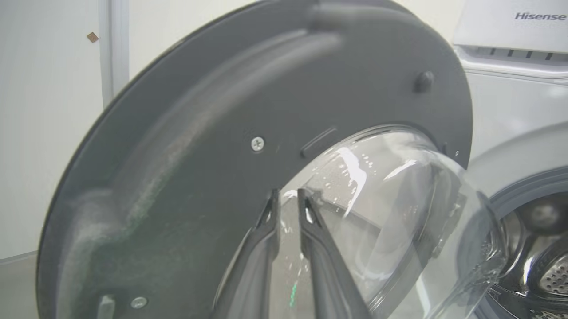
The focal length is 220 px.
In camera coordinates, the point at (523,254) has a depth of 14 inches.
